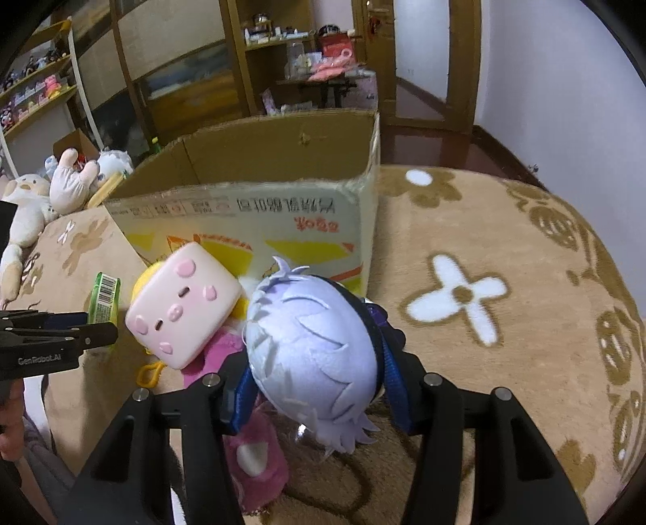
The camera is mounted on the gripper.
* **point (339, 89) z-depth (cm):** 93.1
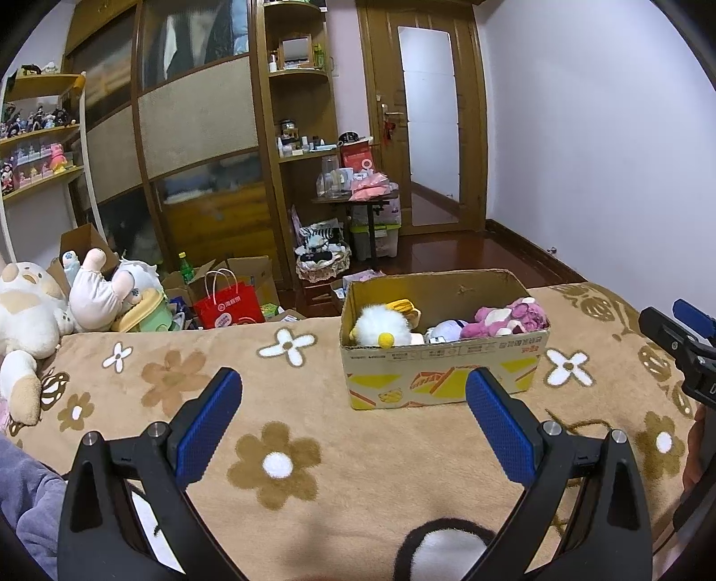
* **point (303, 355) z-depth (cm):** 42.1
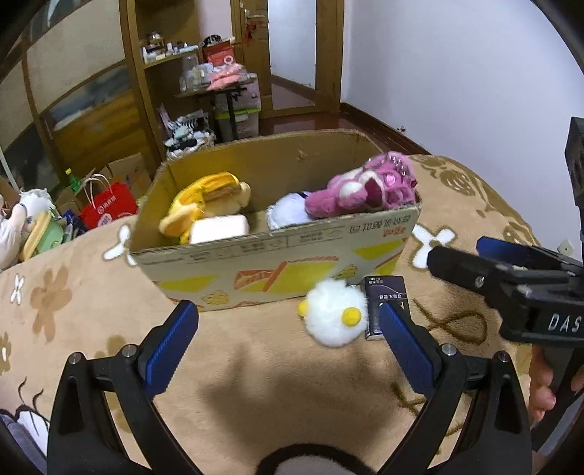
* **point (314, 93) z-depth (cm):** 170.0
